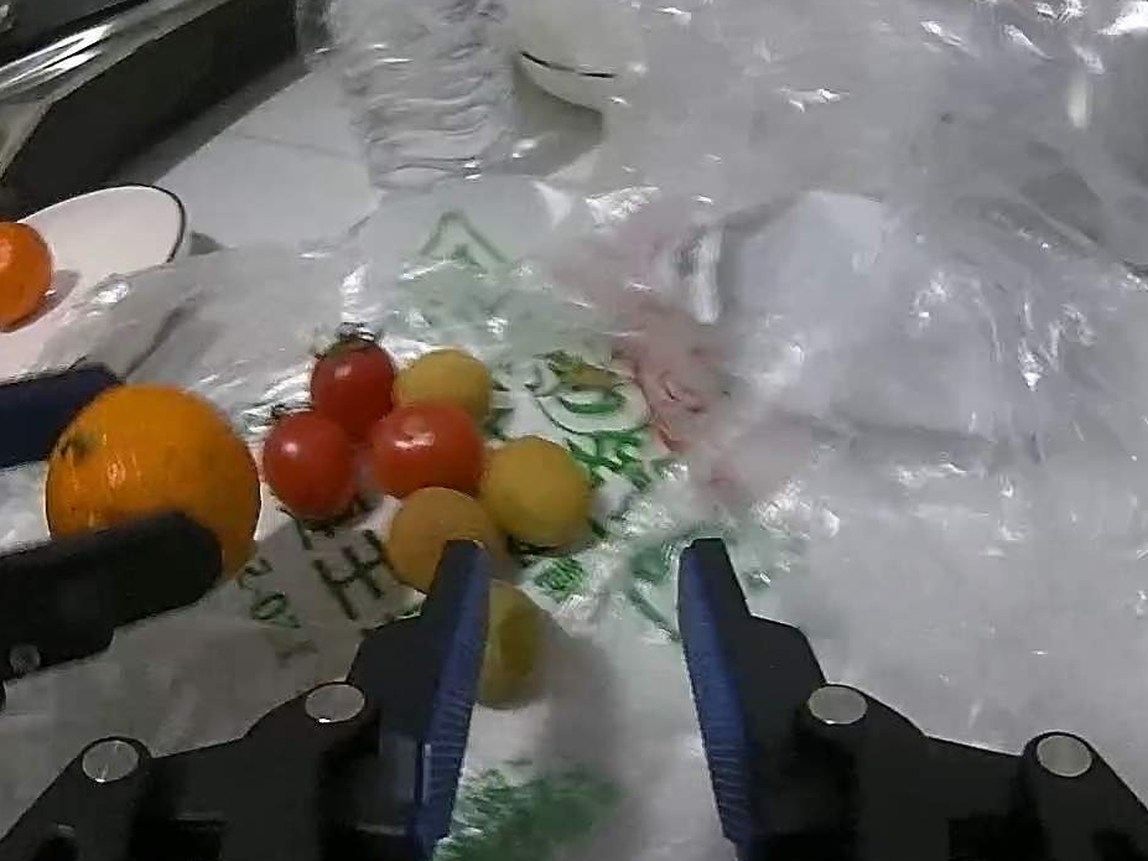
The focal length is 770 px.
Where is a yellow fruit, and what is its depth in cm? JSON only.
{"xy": [533, 486], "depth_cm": 17.1}
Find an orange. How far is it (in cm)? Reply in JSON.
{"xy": [141, 451], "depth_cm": 11.5}
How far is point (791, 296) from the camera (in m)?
0.168
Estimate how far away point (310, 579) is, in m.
0.178
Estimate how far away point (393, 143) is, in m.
0.285
